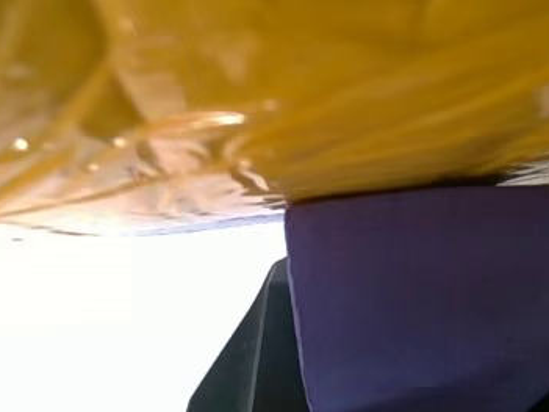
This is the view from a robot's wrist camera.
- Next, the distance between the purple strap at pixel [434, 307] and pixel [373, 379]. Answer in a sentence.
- A straight line from the purple strap at pixel [434, 307] to pixel [373, 379] would be 1.0 cm long.
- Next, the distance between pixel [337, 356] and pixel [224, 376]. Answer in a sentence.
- A straight line from pixel [337, 356] to pixel [224, 376] would be 1.3 cm long.
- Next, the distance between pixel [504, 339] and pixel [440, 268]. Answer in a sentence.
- A straight line from pixel [504, 339] to pixel [440, 268] would be 1.0 cm long.
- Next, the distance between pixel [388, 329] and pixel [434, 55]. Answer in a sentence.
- A straight line from pixel [388, 329] to pixel [434, 55] would be 3.2 cm long.
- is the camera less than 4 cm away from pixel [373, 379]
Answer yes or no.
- No.
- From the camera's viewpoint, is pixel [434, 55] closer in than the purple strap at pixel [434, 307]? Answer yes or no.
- Yes.
